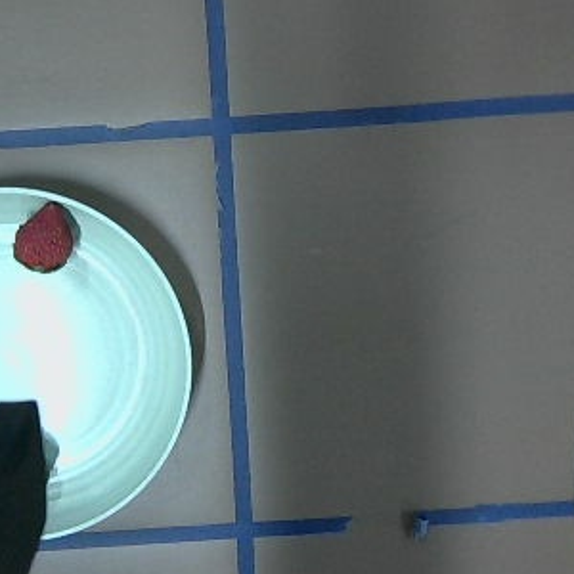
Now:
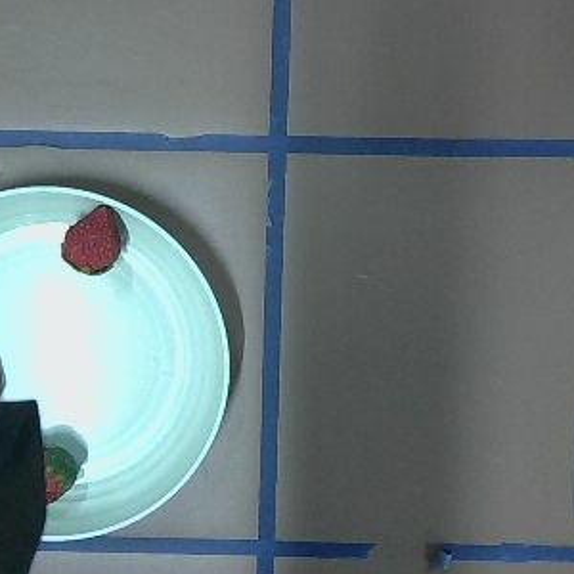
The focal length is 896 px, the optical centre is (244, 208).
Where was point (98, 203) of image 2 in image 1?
[46, 201]
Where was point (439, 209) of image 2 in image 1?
[387, 178]
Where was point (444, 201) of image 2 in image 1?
[392, 170]
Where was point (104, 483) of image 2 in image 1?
[77, 479]
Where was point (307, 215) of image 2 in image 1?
[256, 195]
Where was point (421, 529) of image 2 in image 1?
[396, 498]
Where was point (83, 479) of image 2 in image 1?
[56, 477]
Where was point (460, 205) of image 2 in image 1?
[407, 172]
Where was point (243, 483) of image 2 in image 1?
[217, 466]
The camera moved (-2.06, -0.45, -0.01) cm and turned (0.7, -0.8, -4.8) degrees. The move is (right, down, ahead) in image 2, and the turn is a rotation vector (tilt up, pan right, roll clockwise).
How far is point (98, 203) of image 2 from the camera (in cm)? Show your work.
In image 1: (46, 201)
Lens distortion: small
With the camera's turn undone = (46, 201) rotated by (-0.7, 0.8, 4.8) degrees = (60, 196)
Disparity in x = 60 - 98 = -38 px
Pixels from centre = 60 - 244 = -184 px
Depth = (focal length · move right - pixels from centre · move ahead) / disparity = (896 · (-2.06) - (-184) · (-0.01)) / (-38) = (-1845.76 - 1.84) / (-38) = -1847.6 / (-38) = 48.6 cm
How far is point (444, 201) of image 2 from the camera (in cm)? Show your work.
In image 1: (392, 170)
Lens distortion: small
With the camera's turn undone = (392, 170) rotated by (-0.7, 0.8, 4.8) degrees = (407, 194)
Disparity in x = 407 - 444 = -37 px
Pixels from centre = 407 - 244 = 163 px
Depth = (focal length · move right - pixels from centre · move ahead) / disparity = (896 · (-2.06) - 163 · (-0.01)) / (-37) = (-1845.76 - (-1.63)) / (-37) = -1844.13 / (-37) = 49.8 cm
